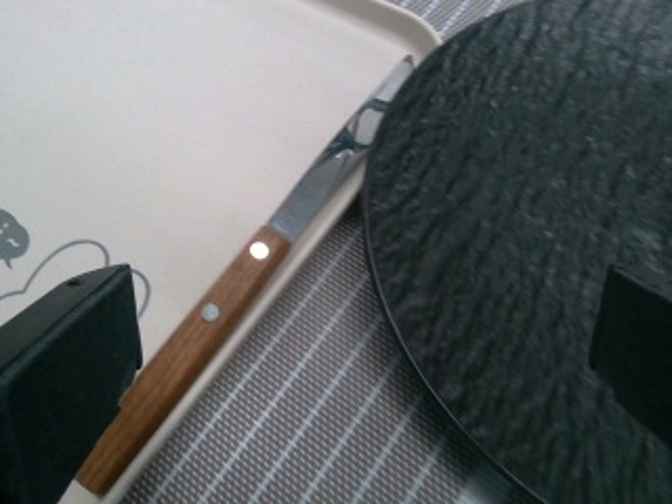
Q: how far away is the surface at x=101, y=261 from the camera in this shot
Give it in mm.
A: About 176 millimeters.
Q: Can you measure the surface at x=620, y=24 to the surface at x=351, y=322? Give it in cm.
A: About 16.5 centimeters.
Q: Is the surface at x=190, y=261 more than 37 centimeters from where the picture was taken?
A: No.
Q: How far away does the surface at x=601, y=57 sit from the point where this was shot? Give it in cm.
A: About 18.8 centimeters.
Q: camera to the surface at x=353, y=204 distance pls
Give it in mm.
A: About 180 millimeters.
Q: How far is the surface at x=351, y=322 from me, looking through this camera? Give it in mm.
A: About 163 millimeters.
